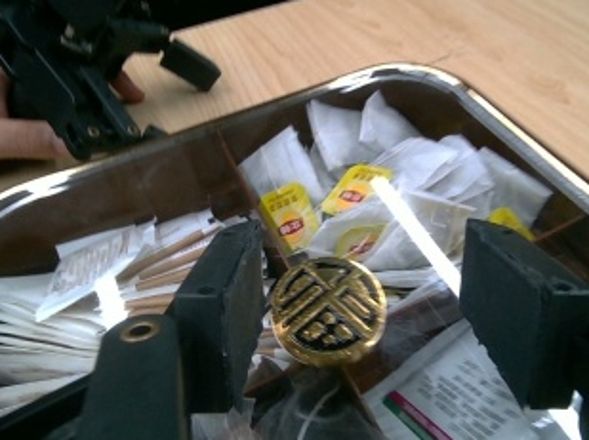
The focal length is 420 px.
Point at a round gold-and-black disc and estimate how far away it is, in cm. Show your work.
Pixel: (328, 301)
Opposite edges: (271, 311), (384, 311)
Apparent span = 384 - 271 = 113 px
True span: about 3.2 cm
Distance = focal length * true span / apparent span = 420 * 3.2 / 113 = 11.9 cm
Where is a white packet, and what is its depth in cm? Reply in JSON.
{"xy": [385, 130], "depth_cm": 22.4}
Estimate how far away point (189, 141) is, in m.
0.204
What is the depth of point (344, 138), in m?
0.216
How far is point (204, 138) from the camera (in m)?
0.206
